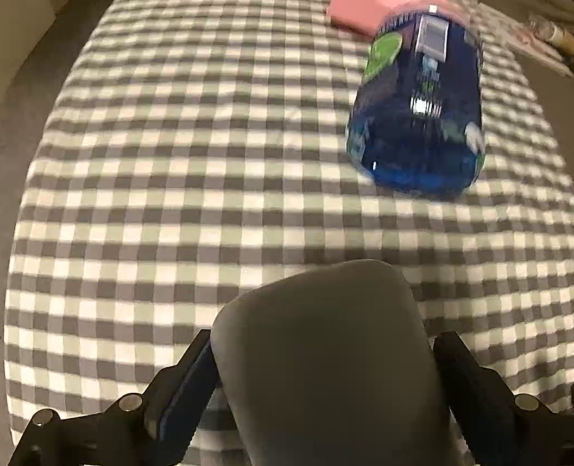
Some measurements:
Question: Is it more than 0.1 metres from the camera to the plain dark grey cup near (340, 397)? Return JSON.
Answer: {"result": false}

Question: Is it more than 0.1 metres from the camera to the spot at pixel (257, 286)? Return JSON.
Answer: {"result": true}

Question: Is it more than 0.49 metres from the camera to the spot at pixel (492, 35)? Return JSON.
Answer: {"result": false}

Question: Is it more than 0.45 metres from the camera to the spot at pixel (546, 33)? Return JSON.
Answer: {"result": true}

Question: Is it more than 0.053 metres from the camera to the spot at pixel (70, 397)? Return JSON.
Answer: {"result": true}

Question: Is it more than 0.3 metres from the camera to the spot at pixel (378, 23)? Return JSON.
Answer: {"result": false}

